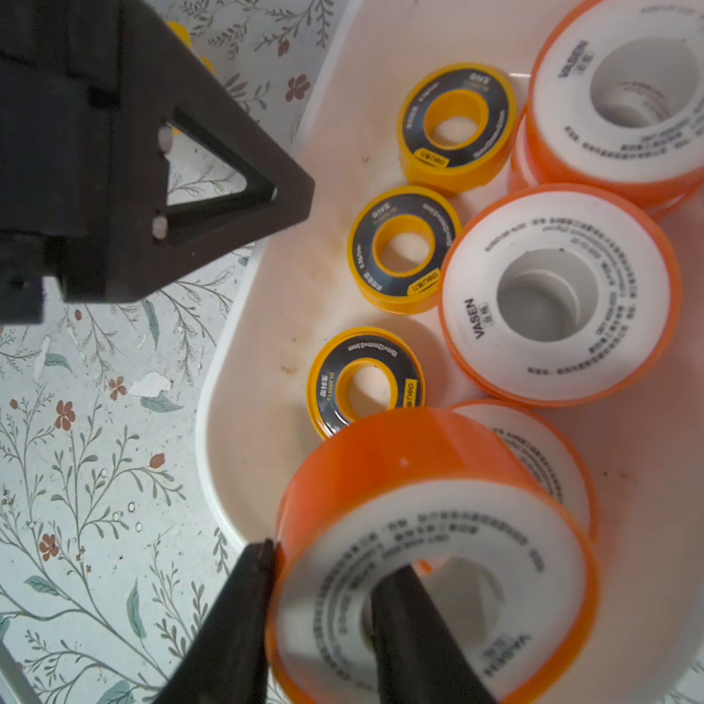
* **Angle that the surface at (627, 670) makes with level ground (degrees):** 73 degrees
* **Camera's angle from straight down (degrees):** 17 degrees
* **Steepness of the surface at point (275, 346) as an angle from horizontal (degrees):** 85 degrees
